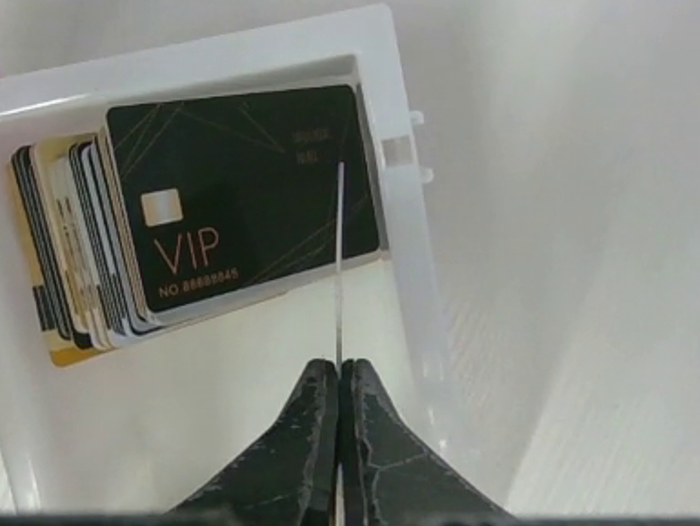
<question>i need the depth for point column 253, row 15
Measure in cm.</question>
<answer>26.5 centimeters</answer>
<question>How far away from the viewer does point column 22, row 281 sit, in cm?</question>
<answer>21.0 centimeters</answer>
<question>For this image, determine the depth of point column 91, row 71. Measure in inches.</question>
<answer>7.5 inches</answer>
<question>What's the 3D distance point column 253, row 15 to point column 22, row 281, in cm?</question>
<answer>11.7 centimeters</answer>
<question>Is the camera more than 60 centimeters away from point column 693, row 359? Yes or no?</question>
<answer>no</answer>
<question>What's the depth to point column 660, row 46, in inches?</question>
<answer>10.6 inches</answer>
